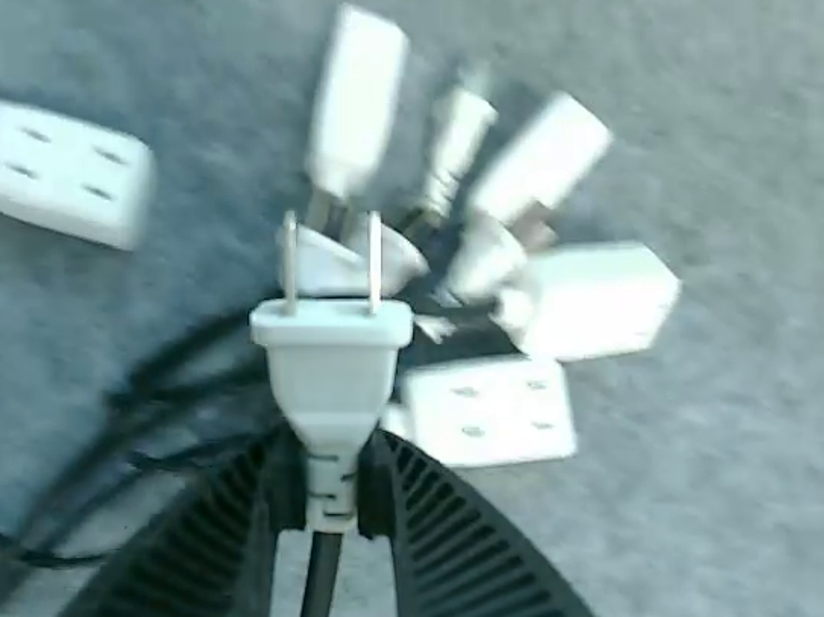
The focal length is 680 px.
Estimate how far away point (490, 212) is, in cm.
21.2
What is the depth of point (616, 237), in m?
0.242
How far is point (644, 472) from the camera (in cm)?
23.5
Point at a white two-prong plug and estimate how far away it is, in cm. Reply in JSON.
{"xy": [331, 349], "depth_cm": 11.3}
